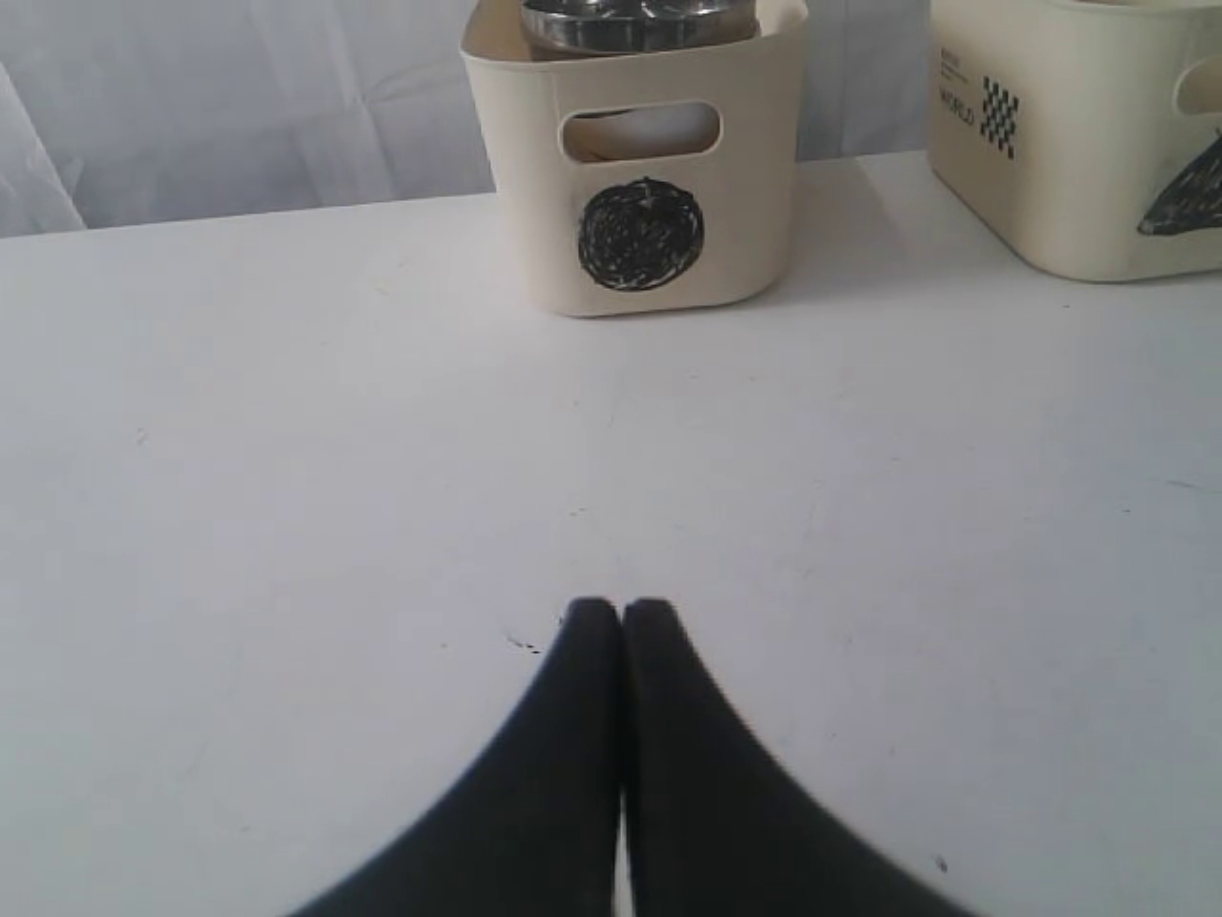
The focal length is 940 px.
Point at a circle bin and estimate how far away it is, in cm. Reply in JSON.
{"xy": [634, 214], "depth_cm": 48.5}
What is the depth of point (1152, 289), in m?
0.501
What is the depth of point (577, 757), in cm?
8.0
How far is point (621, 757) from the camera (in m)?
0.095
